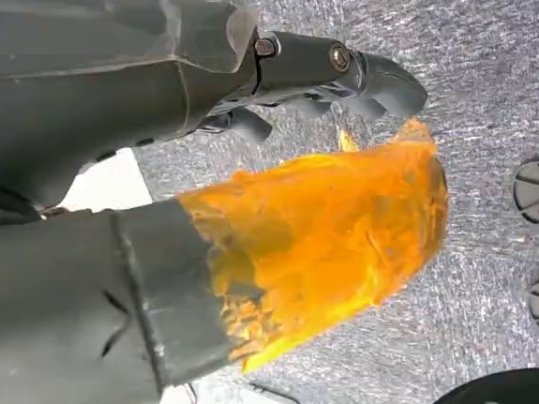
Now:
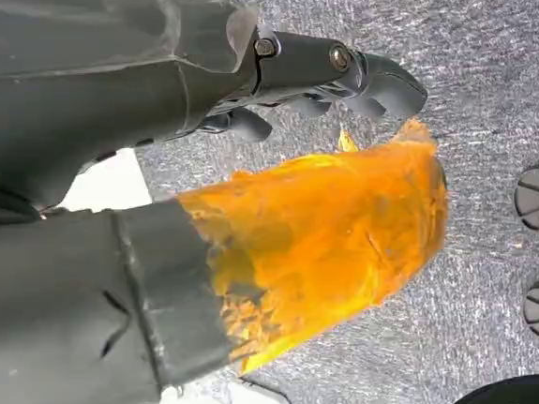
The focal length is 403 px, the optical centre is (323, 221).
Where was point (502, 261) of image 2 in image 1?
[505, 257]
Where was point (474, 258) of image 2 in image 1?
[477, 254]
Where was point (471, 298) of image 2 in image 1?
[475, 295]
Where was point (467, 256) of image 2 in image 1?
[469, 253]
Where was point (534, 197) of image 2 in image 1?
[533, 190]
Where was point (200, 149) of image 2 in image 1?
[200, 158]
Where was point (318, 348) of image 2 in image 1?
[326, 351]
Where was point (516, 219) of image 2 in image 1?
[517, 214]
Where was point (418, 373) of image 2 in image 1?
[427, 373]
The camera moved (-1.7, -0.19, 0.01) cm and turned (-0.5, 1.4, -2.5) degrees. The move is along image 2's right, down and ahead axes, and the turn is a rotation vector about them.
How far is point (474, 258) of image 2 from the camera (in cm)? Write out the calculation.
In image 1: (477, 254)
Lens distortion: small
Without the rotation = (477, 254) rotated by (0.5, -1.4, 2.5) degrees = (464, 257)
Shift in x = 464 − 474 = -10 px
Pixels from centre = 464 − 323 = 141 px
Depth = (focal length × move right − pixels from centre × move ahead) / shift = (403 × (-1.7) − 141 × 0.01) / (-10) = (-685.1 − 1.41) / (-10) = -686.51 / (-10) = 68.7 cm
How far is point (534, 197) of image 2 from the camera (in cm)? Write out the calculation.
In image 1: (533, 190)
Lens distortion: small
Without the rotation = (533, 190) rotated by (0.5, -1.4, 2.5) degrees = (522, 196)
Shift in x = 522 − 534 = -12 px
Pixels from centre = 522 − 323 = 199 px
Depth = (focal length × move right − pixels from centre × move ahead) / shift = (403 × (-1.7) − 199 × 0.01) / (-12) = (-685.1 − 1.99) / (-12) = -687.09 / (-12) = 57.3 cm
